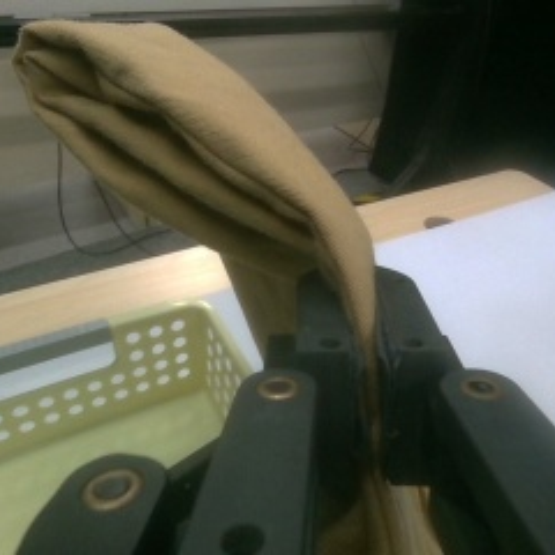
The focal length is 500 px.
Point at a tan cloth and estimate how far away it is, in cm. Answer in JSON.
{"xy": [246, 181], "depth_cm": 9.6}
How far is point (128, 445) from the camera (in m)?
0.339
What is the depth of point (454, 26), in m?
1.474
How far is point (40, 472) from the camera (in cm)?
31.9
